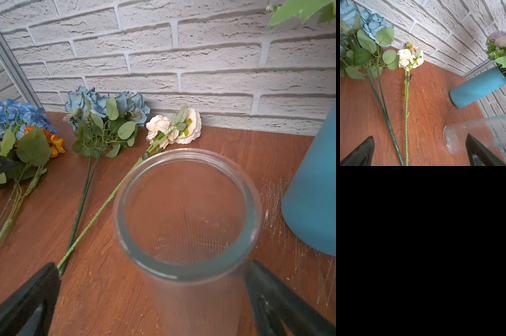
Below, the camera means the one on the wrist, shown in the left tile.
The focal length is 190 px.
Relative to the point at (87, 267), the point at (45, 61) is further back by 297 millimetres.
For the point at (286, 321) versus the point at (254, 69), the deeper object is the point at (254, 69).
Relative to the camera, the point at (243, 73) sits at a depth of 404 millimetres.
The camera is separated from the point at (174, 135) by 430 millimetres.
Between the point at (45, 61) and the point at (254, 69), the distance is 612 millimetres.
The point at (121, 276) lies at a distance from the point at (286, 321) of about 232 millimetres.
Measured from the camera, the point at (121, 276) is 260 millimetres away.
